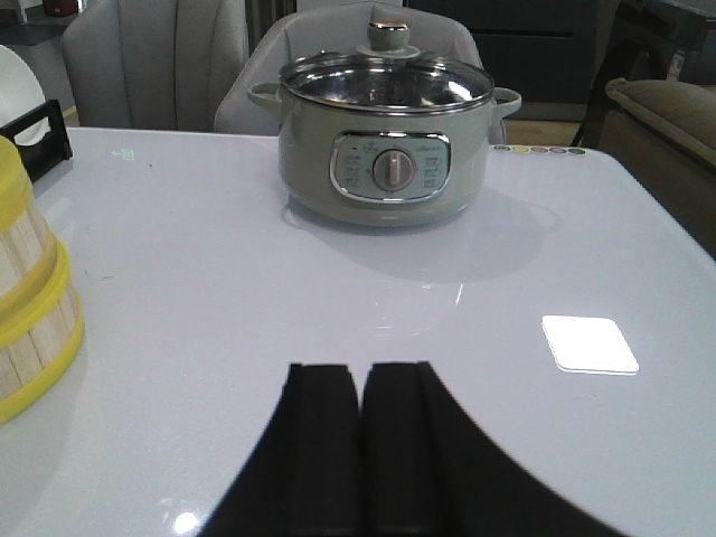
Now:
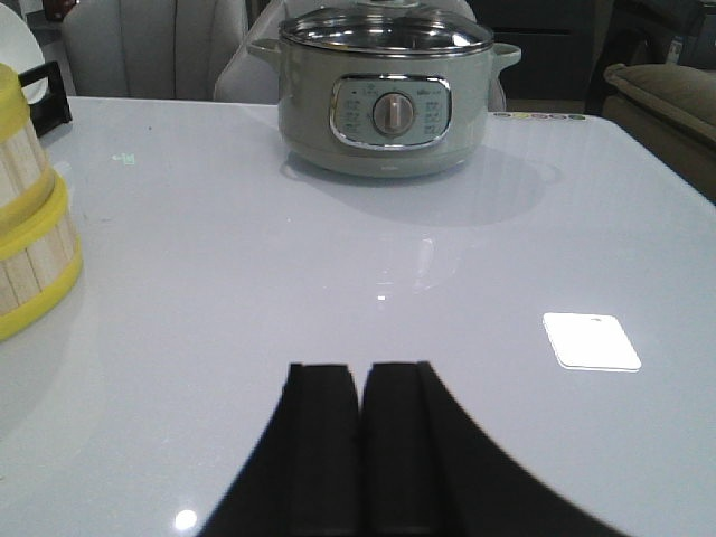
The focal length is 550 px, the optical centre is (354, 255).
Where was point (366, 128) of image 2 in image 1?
[366, 182]
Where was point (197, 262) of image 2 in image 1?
[198, 326]
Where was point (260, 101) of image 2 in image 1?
[261, 132]
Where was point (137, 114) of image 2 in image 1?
[137, 149]
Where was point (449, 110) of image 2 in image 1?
[448, 164]
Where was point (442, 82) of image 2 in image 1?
[442, 138]
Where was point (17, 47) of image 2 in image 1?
[17, 88]
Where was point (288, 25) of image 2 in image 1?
[287, 70]
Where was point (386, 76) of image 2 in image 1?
[386, 133]
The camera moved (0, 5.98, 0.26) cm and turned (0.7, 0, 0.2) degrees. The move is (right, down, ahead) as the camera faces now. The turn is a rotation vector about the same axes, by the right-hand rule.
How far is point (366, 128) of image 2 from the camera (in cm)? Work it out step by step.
Same point in image 1: (366, 182)
Lens distortion: small
Without the rotation = (366, 182) rotated by (-0.7, 0, -0.2) degrees = (366, 189)
Shift in y = 189 - 128 = 61 px
Pixels from centre = 189 - 255 = -66 px
Depth = (focal length · move down - pixels from centre · move ahead) / shift = (550 · 5.98 - (-66) · 0.26) / 61 = (3289 - (-17.16)) / 61 = 3306.16 / 61 = 54.2 cm
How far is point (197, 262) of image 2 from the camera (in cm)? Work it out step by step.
Same point in image 1: (198, 326)
Lens distortion: small
Without the rotation = (198, 326) rotated by (-0.7, 0, -0.2) degrees = (198, 333)
Shift in y = 333 - 262 = 71 px
Pixels from centre = 333 - 255 = 78 px
Depth = (focal length · move down - pixels from centre · move ahead) / shift = (550 · 5.98 - 78 · 0.26) / 71 = (3289 - 20.28) / 71 = 3268.72 / 71 = 46.0 cm
